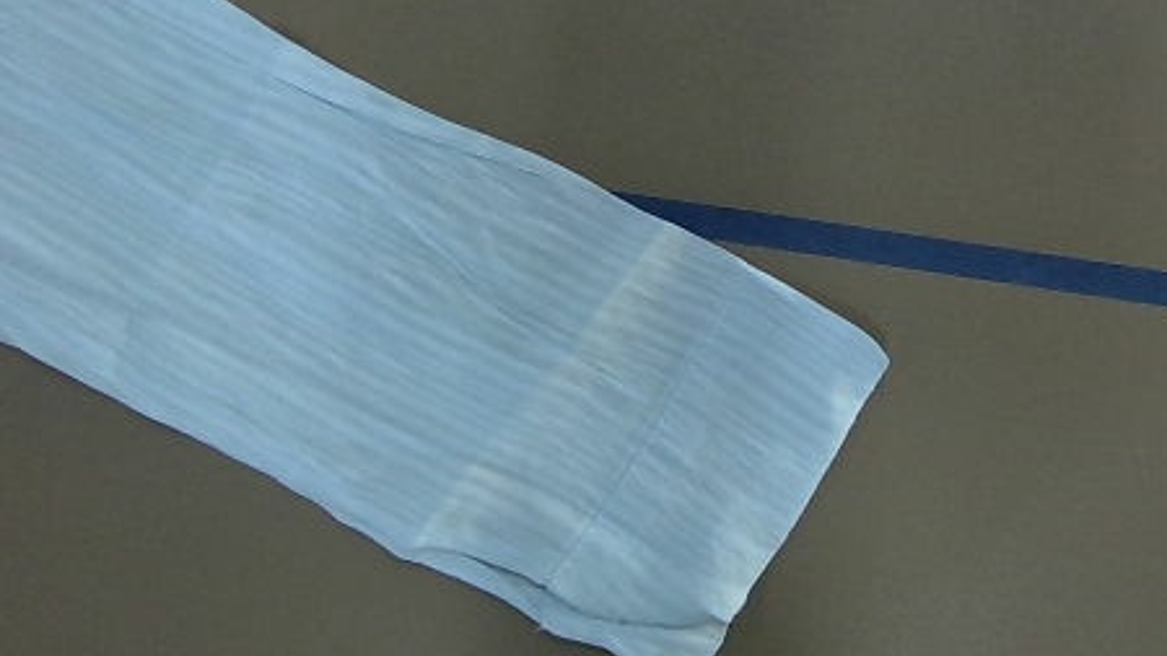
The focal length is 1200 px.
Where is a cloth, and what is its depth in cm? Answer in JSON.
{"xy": [582, 416], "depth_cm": 34.8}
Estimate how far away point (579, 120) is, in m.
0.351
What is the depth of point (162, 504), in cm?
35.7
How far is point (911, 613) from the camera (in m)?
0.347
